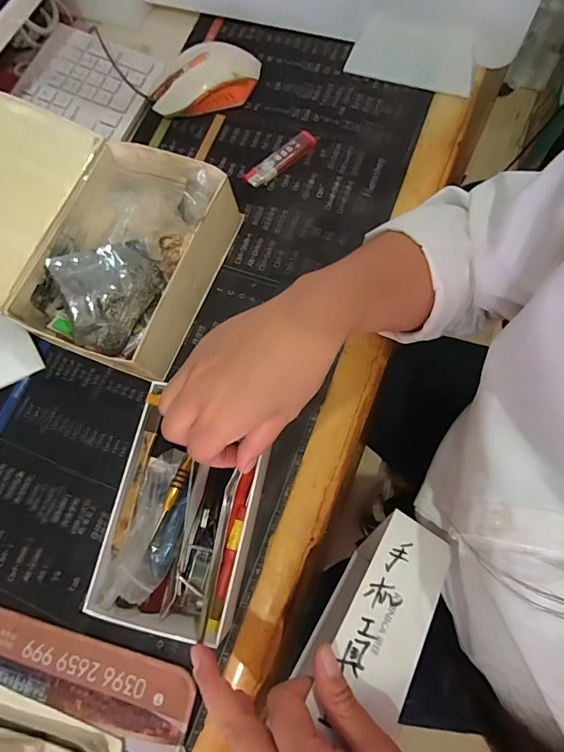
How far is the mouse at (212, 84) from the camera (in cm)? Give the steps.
Edge pixels: (153, 90), (259, 77)
Actual size ≈ 11.5 cm
Size in the image = √((259 - 153)² + (90 - 77)²) = 107 px
Focal length ≈ 430 px
Distance from the camera = focal length × actual size / size in the image = 430 × 11.5 / 107 = 46.2 cm
